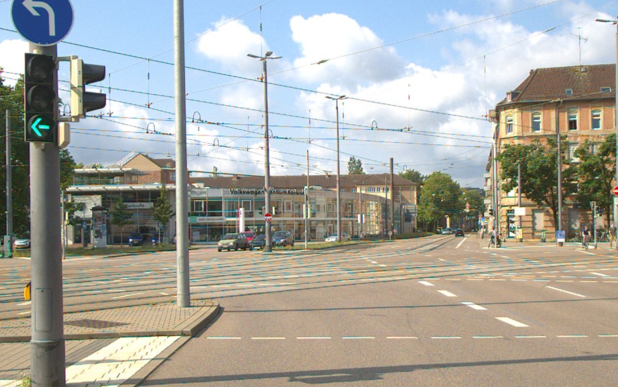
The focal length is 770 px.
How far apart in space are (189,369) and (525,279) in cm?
1787

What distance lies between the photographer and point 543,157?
263 ft

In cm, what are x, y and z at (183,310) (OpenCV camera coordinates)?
(-236, 209, 1440)

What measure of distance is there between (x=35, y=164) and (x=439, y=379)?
70899 millimetres

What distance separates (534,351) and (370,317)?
4.55 m

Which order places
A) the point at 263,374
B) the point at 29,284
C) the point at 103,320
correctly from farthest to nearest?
the point at 29,284 > the point at 103,320 > the point at 263,374

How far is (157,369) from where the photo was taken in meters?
8.80

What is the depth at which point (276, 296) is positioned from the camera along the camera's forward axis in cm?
1878

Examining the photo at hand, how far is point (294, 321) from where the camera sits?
45.7ft

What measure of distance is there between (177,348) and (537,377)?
4670mm

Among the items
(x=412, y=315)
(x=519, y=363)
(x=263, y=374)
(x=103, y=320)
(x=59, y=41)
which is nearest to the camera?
(x=59, y=41)

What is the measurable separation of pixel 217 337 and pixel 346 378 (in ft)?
11.9

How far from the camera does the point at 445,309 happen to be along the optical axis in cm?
1640

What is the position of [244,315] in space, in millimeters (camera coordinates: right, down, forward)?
(-1233, 2210, 14581)

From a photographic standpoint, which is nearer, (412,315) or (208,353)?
(208,353)

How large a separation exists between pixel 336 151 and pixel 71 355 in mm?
69522

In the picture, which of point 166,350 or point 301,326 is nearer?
point 166,350

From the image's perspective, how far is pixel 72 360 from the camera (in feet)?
30.0

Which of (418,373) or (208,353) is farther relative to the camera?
(208,353)

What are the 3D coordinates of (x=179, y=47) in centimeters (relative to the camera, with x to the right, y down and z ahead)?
(-257, -275, 1537)

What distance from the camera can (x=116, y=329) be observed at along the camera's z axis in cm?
1163

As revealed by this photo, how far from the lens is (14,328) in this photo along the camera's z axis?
12.0 metres

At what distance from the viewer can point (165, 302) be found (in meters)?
15.9
